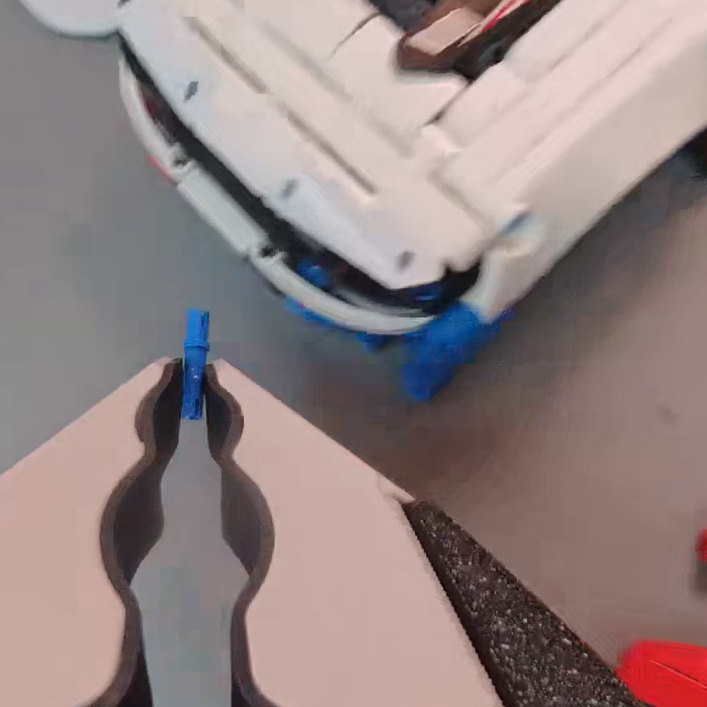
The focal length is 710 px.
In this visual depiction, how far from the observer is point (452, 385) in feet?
0.580

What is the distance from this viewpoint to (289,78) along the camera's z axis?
149mm

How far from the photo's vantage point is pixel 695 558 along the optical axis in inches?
6.43

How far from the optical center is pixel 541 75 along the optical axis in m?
0.144

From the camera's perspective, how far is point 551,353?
0.177 meters

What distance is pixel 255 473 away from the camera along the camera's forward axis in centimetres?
10.0

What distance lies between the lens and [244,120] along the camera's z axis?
150 millimetres

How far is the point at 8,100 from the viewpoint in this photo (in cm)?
20.8

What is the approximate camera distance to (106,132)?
202 millimetres
